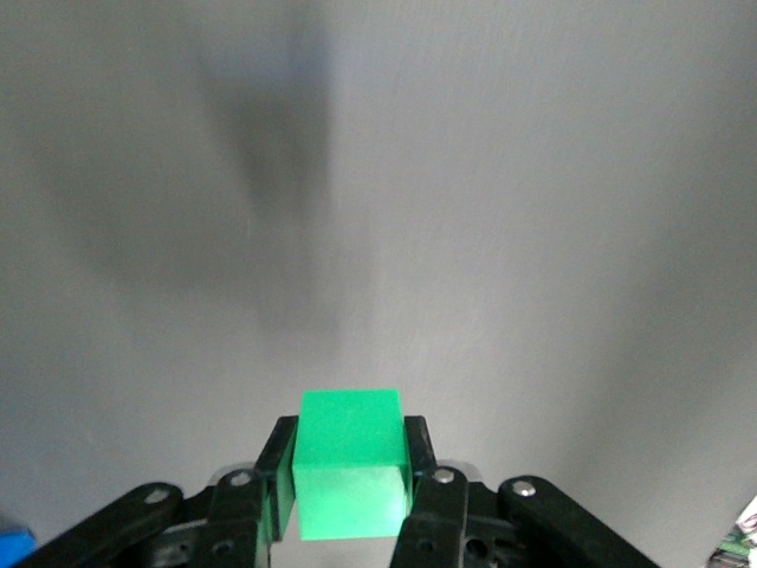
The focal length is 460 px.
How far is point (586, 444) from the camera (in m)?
0.34
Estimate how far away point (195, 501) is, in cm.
11.6
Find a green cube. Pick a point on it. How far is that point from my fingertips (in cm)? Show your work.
Where the fingertips would meet: at (353, 462), depth ≈ 16.4 cm
Green cube: at (350, 466), depth ≈ 13.1 cm
Ahead = object depth − fingertip depth = 13.1 − 16.4 = -3.3 cm
Right of the fingertips ≈ 0.1 cm
Down from the fingertips ≈ -1.1 cm
Straight-line distance = √(ahead² + right² + down²) = √((-3.3)² + 0.1² + (-1.1)²) = 3.5 cm
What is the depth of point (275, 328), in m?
0.26
